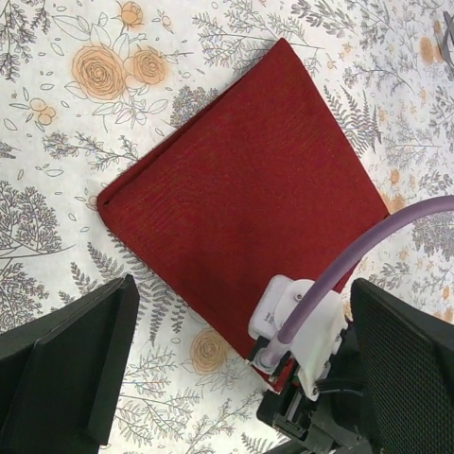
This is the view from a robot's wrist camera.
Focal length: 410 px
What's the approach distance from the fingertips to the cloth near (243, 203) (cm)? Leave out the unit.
17.5

